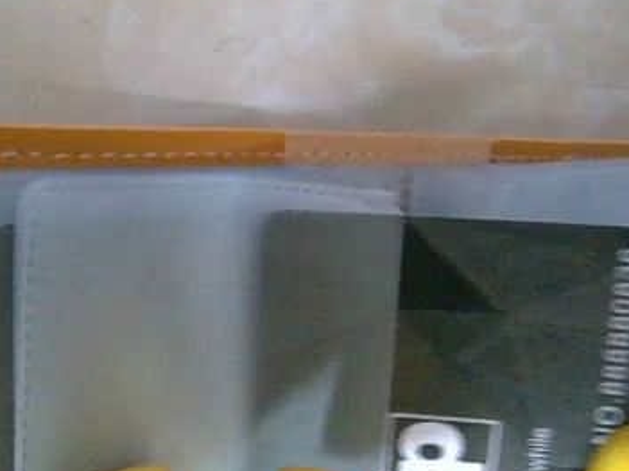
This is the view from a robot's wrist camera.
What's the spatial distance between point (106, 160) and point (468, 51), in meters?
roughly 0.072 m
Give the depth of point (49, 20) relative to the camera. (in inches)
Approximately 3.3 in.
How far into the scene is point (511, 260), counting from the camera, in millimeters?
96 mm, roughly.
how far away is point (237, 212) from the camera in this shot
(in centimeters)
Roughly 8.9 cm.
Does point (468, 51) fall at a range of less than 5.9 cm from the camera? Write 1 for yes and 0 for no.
0
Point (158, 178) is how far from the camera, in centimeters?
Roughly 8.3 cm.
